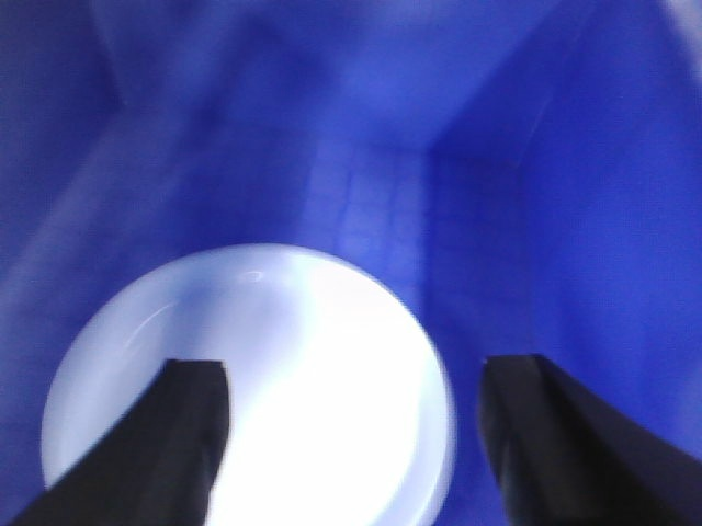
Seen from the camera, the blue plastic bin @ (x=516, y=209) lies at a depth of 14.7in.
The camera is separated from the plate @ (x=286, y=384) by 11.8in.
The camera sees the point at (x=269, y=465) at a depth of 10.7in.
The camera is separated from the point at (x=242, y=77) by 15.0in.
